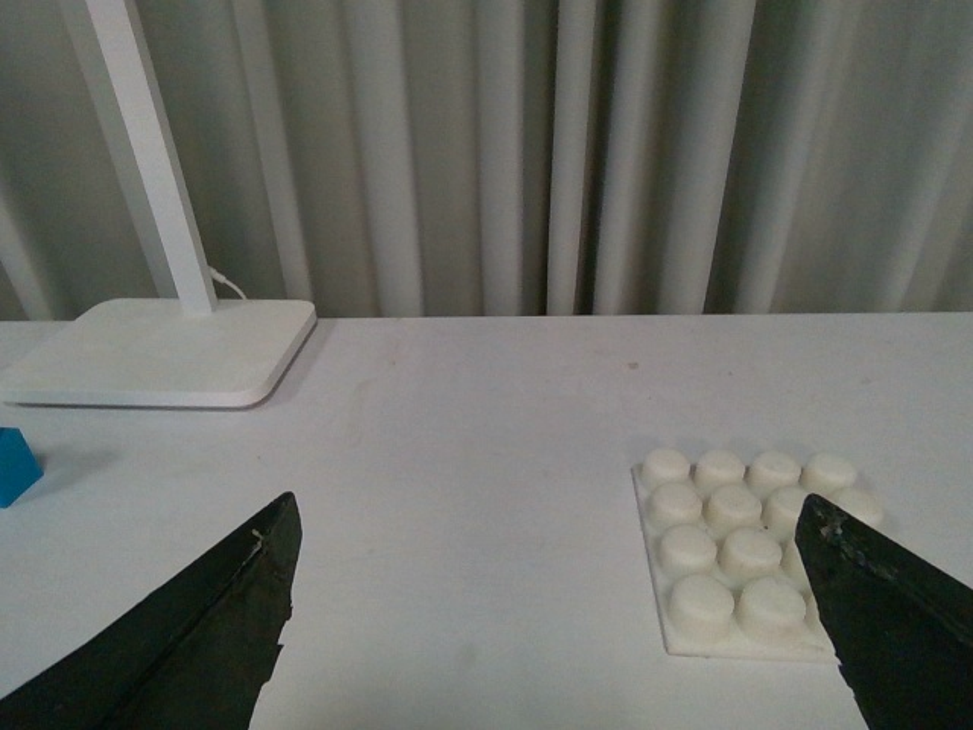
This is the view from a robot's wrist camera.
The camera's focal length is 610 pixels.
> In 3D, how far are the fingertips from the blue brick?
386 millimetres
